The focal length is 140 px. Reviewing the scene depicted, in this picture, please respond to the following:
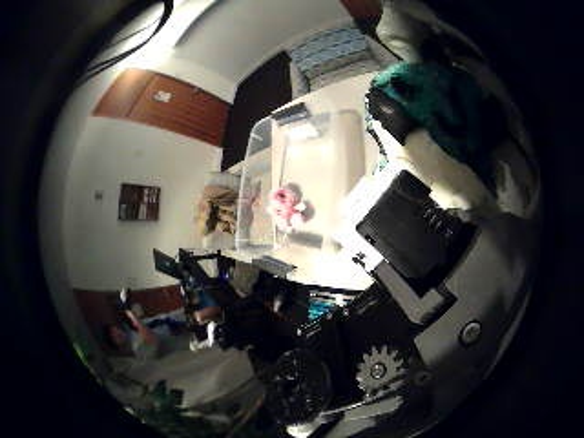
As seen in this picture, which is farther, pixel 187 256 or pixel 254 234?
pixel 187 256

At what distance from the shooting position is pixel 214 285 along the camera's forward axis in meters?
0.856

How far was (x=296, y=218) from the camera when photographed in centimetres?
41.3

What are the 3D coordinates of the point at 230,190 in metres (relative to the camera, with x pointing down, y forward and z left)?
(-0.202, 1.065, 0.483)

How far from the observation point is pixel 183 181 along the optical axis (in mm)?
2033

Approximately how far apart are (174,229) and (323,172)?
8.555 feet

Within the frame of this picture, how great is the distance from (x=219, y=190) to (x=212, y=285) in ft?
2.397

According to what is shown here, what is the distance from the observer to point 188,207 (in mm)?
2131

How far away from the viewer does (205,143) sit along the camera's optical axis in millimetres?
2297

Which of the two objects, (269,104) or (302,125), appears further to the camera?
(269,104)

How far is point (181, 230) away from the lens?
2021 mm

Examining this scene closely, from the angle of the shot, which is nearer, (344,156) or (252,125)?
(344,156)

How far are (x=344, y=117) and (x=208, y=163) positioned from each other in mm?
2788

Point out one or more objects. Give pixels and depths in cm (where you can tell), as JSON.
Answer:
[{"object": "clear plastic container", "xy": [320, 159]}, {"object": "pink toy", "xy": [287, 205], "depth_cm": 45.0}]

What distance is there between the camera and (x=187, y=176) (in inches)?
81.86

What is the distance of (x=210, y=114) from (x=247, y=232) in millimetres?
3268

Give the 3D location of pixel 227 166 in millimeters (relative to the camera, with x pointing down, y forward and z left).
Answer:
(-934, 2421, 1204)

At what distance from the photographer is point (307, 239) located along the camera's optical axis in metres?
0.465
